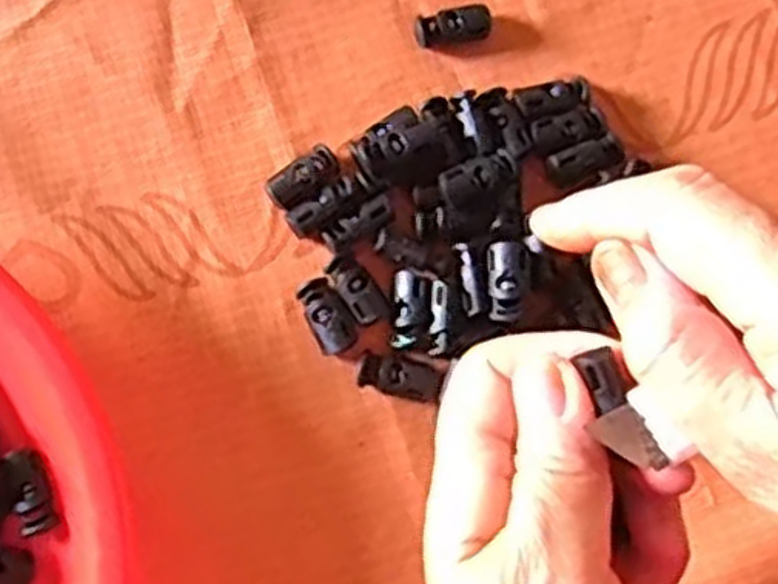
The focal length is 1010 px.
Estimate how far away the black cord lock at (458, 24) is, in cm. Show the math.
Edges: (414, 35), (493, 20)
Real size ≈ 3.0 cm
Size in pixels = √((493 − 414)² + (35 − 20)²) = 80 px
Distance = focal length × real size / size in pixels = 1010 × 3.0 / 80 = 37.9 cm
